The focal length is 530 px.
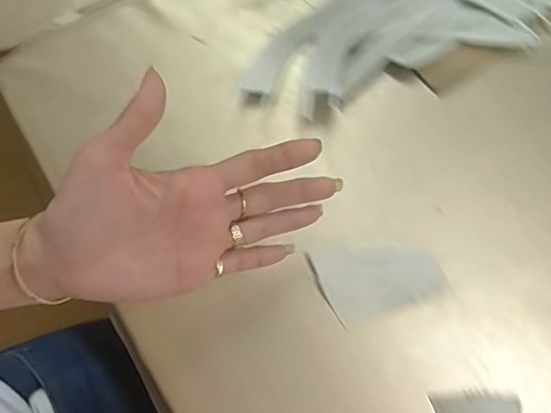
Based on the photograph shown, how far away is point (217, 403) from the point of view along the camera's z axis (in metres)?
0.367

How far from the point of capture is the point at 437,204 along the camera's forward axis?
15.77 inches

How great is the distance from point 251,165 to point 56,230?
109mm

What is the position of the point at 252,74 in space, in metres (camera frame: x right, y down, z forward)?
(-0.018, -0.107, 0.426)

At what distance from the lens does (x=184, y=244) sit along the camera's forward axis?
0.295m

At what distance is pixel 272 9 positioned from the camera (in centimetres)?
45.2

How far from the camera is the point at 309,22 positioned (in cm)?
43.3

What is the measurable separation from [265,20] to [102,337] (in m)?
0.317

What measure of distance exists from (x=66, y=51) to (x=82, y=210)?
8.94 inches

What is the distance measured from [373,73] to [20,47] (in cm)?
29.8

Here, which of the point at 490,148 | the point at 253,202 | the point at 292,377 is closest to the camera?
the point at 253,202

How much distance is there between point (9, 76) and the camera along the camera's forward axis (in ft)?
1.414

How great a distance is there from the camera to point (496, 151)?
1.354 ft

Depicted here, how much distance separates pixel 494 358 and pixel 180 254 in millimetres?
224

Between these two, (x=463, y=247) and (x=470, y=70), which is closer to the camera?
(x=463, y=247)

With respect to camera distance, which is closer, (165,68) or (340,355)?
(340,355)

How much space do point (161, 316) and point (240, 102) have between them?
0.173 m

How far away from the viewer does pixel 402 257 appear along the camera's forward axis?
38.9cm

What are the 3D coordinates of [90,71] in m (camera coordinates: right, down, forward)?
(-0.152, -0.111, 0.433)

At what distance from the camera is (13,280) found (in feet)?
0.950

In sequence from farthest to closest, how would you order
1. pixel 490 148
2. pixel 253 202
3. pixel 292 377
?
pixel 490 148
pixel 292 377
pixel 253 202

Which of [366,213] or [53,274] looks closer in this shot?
[53,274]

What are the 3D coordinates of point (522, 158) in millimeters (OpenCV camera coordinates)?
(190, -37, 411)
